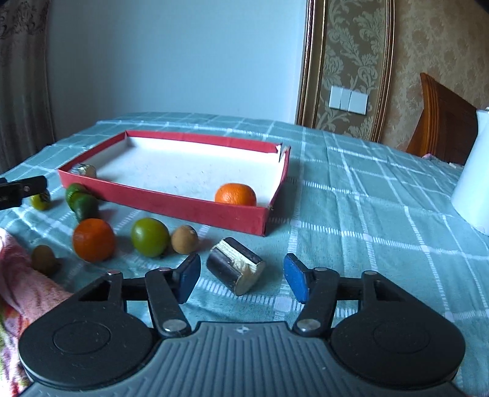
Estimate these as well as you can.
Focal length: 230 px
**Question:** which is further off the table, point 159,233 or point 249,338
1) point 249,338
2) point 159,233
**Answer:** 1

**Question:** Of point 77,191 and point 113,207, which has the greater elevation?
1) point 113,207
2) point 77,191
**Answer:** 2

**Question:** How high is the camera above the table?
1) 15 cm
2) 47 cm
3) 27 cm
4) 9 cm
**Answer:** 1

